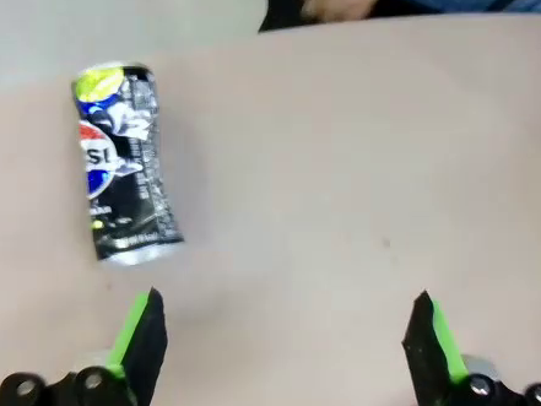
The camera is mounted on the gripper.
depth from camera for the worktop located at 376,179
Report lengths in cm. Leave out the unit.
Answer: 28.0
depth from camera for the spot at 361,283
Report lengths in cm. Leave out the unit.
Answer: 26.7
depth from camera for the spot at 326,187
Report lengths in cm. Leave out the unit.
Answer: 27.4
depth from camera for the spot at 328,268
Report lengths in cm. Leave out the unit.
Answer: 26.5
